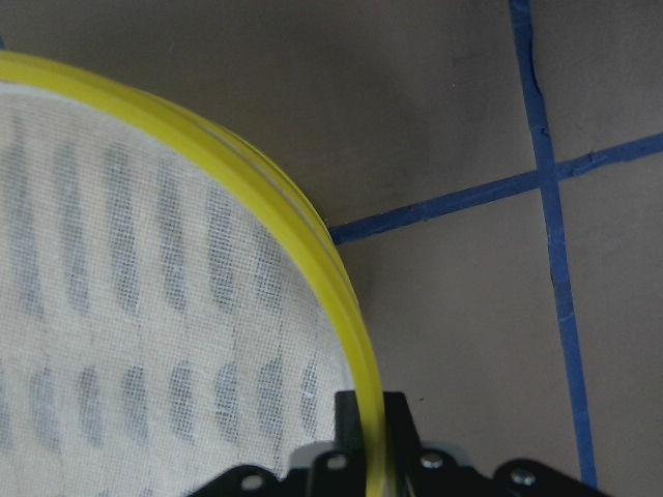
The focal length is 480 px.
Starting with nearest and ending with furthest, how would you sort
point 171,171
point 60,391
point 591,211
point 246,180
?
point 246,180 → point 171,171 → point 60,391 → point 591,211

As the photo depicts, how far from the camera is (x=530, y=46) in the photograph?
0.772ft

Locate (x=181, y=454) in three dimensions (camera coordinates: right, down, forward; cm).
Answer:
(-5.6, 7.5, 17.2)

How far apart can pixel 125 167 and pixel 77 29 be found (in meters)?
0.115

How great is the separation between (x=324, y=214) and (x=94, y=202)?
0.394 ft

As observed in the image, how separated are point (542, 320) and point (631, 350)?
0.204 ft

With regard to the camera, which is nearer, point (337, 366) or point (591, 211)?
point (337, 366)

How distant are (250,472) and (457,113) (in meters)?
0.195

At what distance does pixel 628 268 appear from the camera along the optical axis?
271 mm

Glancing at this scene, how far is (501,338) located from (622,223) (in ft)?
0.300

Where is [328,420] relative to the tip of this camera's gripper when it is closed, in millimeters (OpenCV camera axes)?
(-14, 1, 7)

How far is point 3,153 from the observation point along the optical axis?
0.144m

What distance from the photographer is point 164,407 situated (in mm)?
168

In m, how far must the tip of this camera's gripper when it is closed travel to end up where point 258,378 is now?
0.041

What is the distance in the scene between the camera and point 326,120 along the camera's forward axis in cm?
23.6

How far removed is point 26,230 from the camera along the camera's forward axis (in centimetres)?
15.1

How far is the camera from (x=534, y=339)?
276mm

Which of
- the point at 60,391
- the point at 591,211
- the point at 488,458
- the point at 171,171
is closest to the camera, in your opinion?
the point at 171,171

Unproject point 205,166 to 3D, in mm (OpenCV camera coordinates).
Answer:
(-32, -19, 117)

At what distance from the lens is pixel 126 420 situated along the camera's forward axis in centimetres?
16.9

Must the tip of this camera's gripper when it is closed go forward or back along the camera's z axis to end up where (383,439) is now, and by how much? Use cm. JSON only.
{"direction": "back", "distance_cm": 2.4}

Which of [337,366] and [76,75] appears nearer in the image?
[76,75]

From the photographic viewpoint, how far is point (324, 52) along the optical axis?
8.97 inches

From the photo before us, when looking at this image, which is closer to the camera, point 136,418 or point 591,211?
point 136,418

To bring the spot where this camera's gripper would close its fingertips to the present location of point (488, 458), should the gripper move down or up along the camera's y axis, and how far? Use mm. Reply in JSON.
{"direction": "down", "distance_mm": 71}

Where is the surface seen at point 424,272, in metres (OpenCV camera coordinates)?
(0.047, 0.015, 0.260)

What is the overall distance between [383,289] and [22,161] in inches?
6.87
